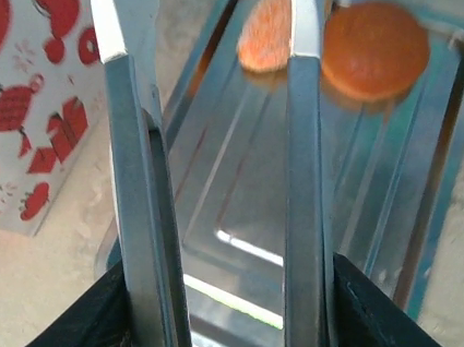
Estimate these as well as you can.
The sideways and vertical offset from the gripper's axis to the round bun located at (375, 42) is 12 cm to the right and 3 cm down.
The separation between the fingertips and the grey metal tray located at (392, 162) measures 31 cm.
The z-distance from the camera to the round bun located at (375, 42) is 36 cm.
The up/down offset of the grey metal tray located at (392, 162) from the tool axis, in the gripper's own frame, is 12 cm down.
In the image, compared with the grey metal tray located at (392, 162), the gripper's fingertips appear lower.
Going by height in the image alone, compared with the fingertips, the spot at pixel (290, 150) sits higher.
